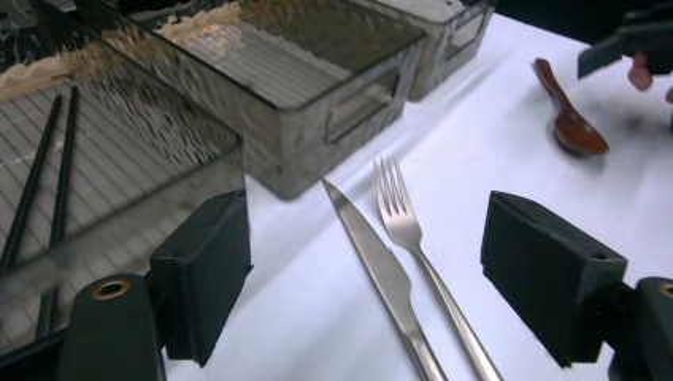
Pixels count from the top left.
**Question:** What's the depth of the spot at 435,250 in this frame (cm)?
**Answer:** About 22.7 cm

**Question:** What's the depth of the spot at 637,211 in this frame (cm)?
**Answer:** About 26.7 cm

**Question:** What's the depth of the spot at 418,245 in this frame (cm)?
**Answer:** About 22.5 cm

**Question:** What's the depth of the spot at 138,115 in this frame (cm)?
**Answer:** About 24.5 cm

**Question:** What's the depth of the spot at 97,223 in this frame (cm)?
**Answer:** About 12.8 cm

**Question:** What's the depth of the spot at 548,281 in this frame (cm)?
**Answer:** About 7.5 cm

